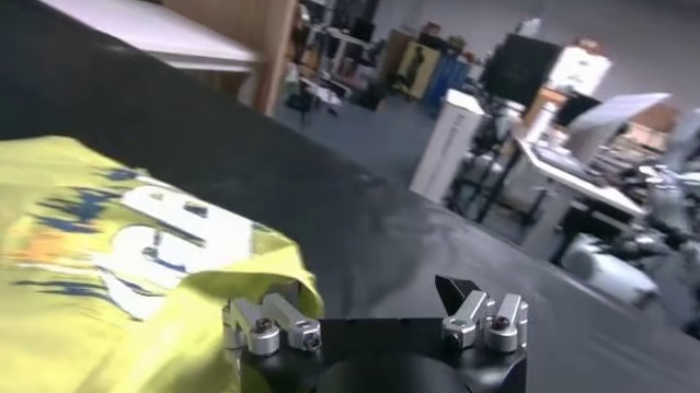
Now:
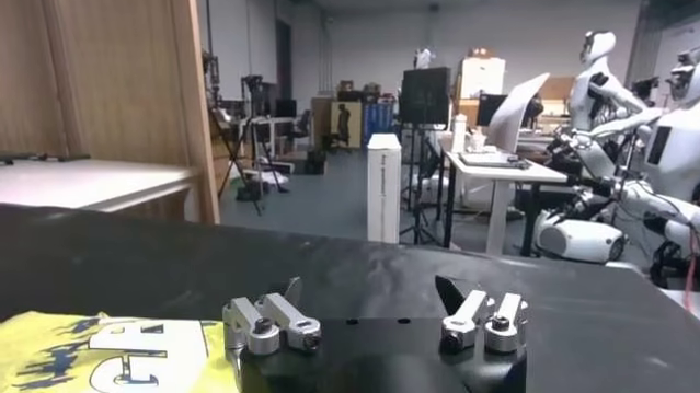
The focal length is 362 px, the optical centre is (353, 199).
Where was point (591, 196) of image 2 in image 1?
[650, 241]
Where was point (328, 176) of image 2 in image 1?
[380, 115]
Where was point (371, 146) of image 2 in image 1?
[451, 100]
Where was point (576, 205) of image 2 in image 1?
[626, 243]
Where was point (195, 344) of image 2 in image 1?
[238, 247]
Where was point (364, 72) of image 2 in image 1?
[456, 21]
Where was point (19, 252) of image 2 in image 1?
[73, 70]
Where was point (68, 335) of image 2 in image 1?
[101, 179]
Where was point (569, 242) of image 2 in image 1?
[596, 274]
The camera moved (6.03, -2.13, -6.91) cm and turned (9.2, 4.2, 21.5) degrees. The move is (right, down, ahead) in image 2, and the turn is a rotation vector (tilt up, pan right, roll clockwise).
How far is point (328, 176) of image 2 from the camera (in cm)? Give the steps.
Match in image 1: (380, 115)
Lens distortion: small
With the camera's turn undone = (380, 115) rotated by (-9.2, -4.2, -21.5) degrees = (332, 174)
Disparity in x = 332 − 328 = 4 px, too small to triangulate
Depth ≈ 513.4 cm
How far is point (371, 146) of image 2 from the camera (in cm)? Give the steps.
Match in image 1: (451, 100)
Lens distortion: small
With the camera's turn undone = (451, 100) rotated by (-9.2, -4.2, -21.5) degrees = (390, 137)
Disparity in x = 390 − 371 = 19 px
Pixels from centre = 390 − 353 = 37 px
Depth = (focal length × move right − pixels from centre × move ahead) ÷ disparity = (362 × 6.03 − 37 × (-6.91)) ÷ 19 = (2182.86 − (-255.67)) ÷ 19 = 2438.53 ÷ 19 = 128.3 cm
